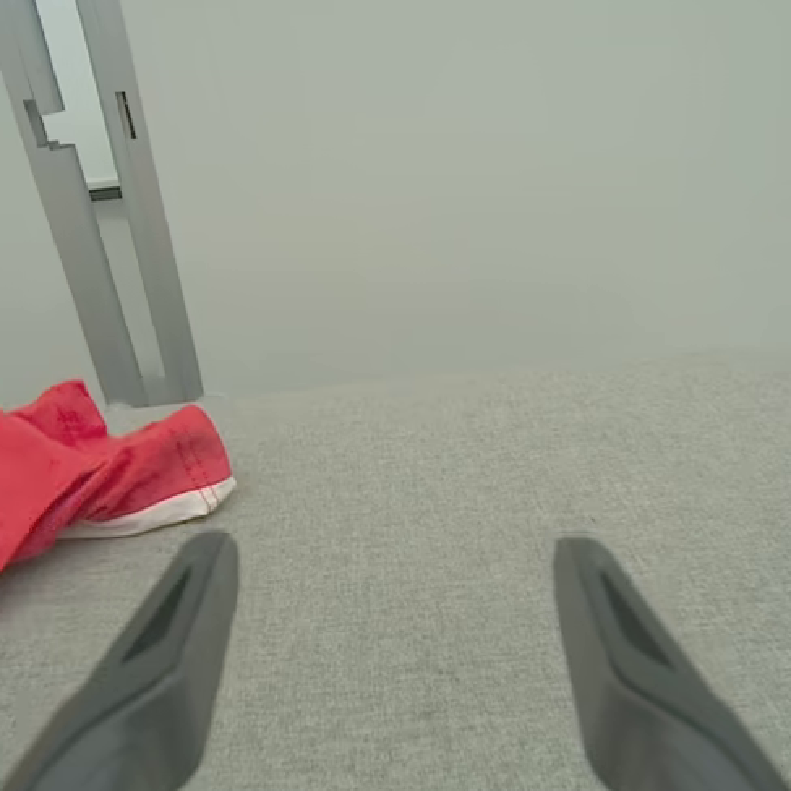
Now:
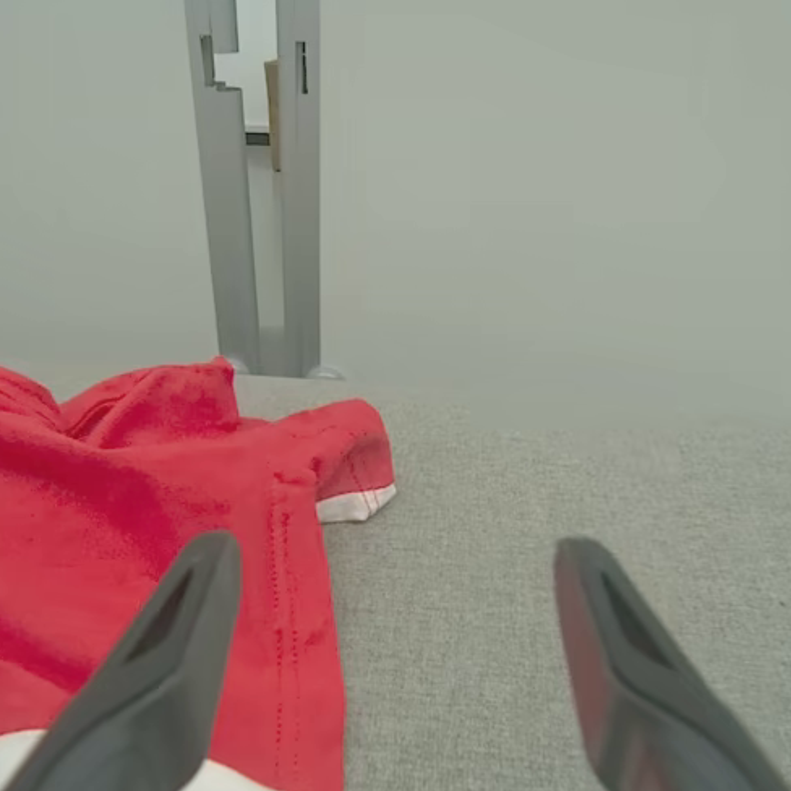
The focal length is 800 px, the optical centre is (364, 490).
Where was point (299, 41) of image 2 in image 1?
[118, 91]
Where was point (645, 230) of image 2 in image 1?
[481, 215]
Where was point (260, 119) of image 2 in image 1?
[106, 175]
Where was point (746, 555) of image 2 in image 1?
[563, 483]
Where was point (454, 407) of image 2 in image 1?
[302, 404]
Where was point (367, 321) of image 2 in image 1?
[241, 345]
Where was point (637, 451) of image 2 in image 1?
[470, 412]
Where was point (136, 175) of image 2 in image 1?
out of view
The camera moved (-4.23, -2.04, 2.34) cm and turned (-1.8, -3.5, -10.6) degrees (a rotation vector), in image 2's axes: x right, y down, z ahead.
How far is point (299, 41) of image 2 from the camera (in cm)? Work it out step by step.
In image 1: (118, 91)
Lens distortion: small
Without the rotation = (118, 91) rotated by (1.8, 3.5, 10.6) degrees = (246, 31)
Parallax in x = 246 - 299 = -53 px
Pixels from centre = 246 - 364 = -118 px
Depth = (focal length * move right - pixels from centre * move ahead) / parallax = (800 * (-4.23) - (-118) * 2.34) / (-53) = (-3384 - (-276.12)) / (-53) = -3107.88 / (-53) = 58.6 cm
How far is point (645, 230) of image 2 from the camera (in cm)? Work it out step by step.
In image 1: (481, 215)
Lens distortion: small
Without the rotation = (481, 215) rotated by (1.8, 3.5, 10.6) degrees = (585, 215)
Parallax in x = 585 - 645 = -60 px
Pixels from centre = 585 - 364 = 221 px
Depth = (focal length * move right - pixels from centre * move ahead) / parallax = (800 * (-4.23) - 221 * 2.34) / (-60) = (-3384 - 517.14) / (-60) = -3901.14 / (-60) = 65.0 cm
